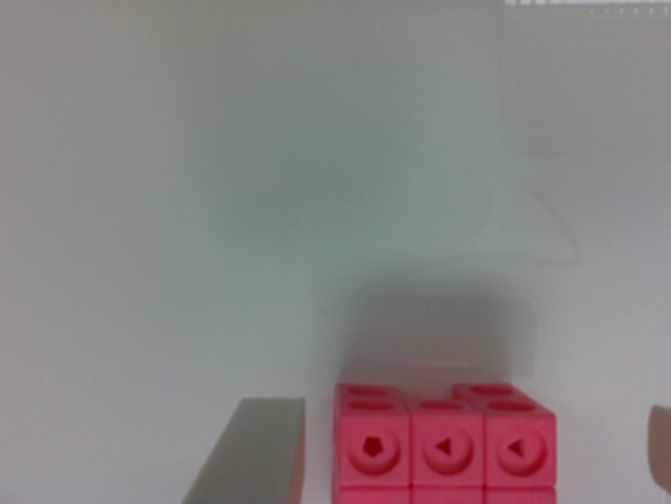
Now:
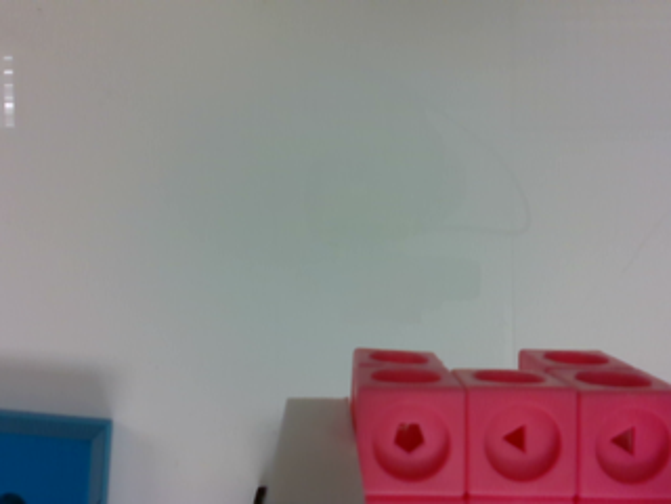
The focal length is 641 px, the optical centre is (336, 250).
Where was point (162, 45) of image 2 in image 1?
[65, 26]
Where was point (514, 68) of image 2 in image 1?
[562, 50]
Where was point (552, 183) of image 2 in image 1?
[621, 210]
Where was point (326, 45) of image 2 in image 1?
[297, 22]
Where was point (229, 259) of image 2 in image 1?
[166, 328]
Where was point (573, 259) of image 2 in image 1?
[654, 316]
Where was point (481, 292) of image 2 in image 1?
[526, 367]
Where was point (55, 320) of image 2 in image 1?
out of view
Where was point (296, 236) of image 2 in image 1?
[262, 292]
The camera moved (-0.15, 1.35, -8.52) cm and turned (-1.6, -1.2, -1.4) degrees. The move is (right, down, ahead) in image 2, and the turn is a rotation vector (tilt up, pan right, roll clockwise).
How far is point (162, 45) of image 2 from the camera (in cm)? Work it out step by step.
In image 1: (65, 26)
Lens distortion: small
With the camera's turn undone = (65, 26) rotated by (1.6, 1.2, 1.4) degrees = (84, 1)
Shift in x = 84 - 162 = -78 px
Pixels from centre = 84 - 336 = -252 px
Depth = (focal length * move right - pixels from centre * move ahead) / shift = (641 * (-0.15) - (-252) * (-8.52)) / (-78) = (-96.15 - 2147.04) / (-78) = -2243.19 / (-78) = 28.8 cm
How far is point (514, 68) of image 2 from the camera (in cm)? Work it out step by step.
In image 1: (562, 50)
Lens distortion: small
With the camera's turn undone = (562, 50) rotated by (1.6, 1.2, 1.4) degrees = (584, 34)
Shift in x = 584 - 514 = 70 px
Pixels from centre = 584 - 336 = 248 px
Depth = (focal length * move right - pixels from centre * move ahead) / shift = (641 * (-0.15) - 248 * (-8.52)) / 70 = (-96.15 - (-2112.96)) / 70 = 2016.81 / 70 = 28.8 cm
